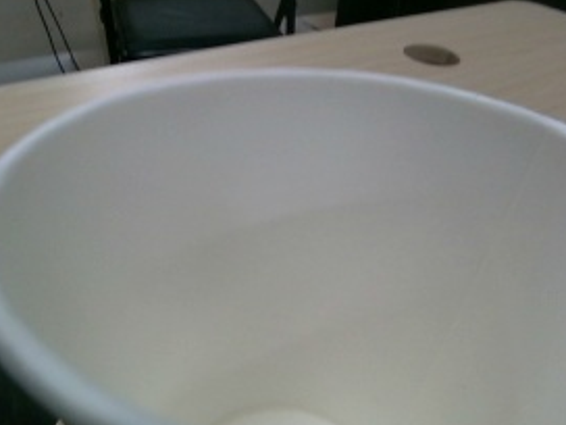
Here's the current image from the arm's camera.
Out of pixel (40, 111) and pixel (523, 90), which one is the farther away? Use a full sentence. Of pixel (40, 111) and pixel (523, 90), the more remote from the camera is pixel (523, 90).
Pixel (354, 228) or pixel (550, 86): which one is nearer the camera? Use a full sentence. Looking at pixel (354, 228) and pixel (550, 86), what sits nearer the lens is pixel (354, 228).
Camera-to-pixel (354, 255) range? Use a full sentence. The scene depth at pixel (354, 255) is 4.7 inches.
